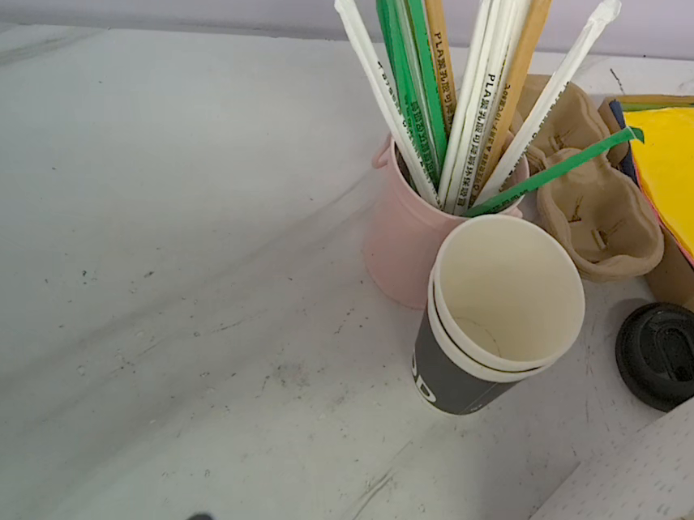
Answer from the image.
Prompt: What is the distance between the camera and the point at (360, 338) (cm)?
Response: 40.5

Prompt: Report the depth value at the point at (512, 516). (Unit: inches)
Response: 13.8

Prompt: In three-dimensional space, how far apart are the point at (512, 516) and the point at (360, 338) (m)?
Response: 0.154

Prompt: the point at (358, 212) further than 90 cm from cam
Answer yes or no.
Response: no

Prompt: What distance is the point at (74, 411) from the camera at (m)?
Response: 0.368

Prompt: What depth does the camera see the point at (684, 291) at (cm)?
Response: 41.3

